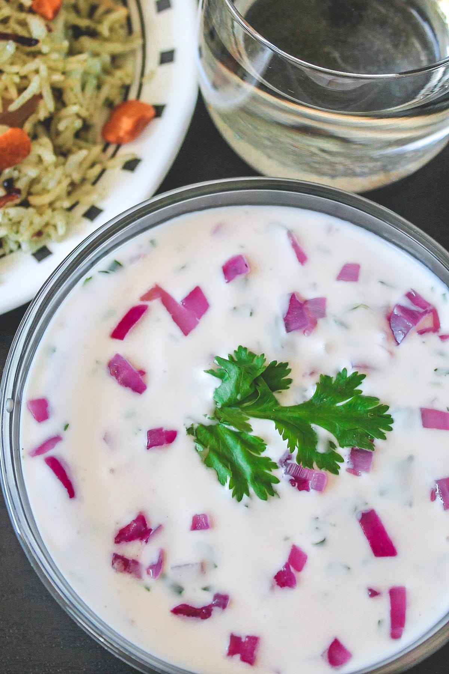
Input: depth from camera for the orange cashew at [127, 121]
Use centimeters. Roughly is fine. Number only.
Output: 32
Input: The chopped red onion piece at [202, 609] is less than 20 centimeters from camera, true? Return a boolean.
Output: False
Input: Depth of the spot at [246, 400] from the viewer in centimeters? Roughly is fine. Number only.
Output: 28
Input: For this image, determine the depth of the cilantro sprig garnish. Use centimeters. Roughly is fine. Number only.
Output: 28
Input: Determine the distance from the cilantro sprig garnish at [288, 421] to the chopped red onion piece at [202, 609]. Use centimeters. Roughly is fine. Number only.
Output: 5
